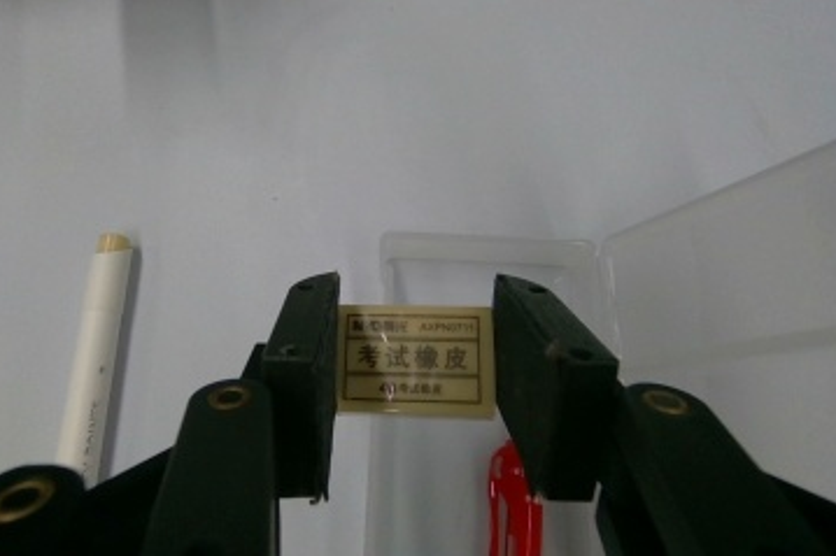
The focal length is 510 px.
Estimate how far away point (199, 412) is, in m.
0.063
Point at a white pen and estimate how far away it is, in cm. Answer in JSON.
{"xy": [96, 347], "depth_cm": 16.7}
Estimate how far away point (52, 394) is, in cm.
17.3
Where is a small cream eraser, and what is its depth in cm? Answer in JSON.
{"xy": [415, 371], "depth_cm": 8.4}
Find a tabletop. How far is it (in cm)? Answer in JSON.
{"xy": [220, 112], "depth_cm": 20.9}
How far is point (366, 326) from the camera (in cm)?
8.9
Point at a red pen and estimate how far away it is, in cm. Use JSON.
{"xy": [508, 505], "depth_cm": 15.1}
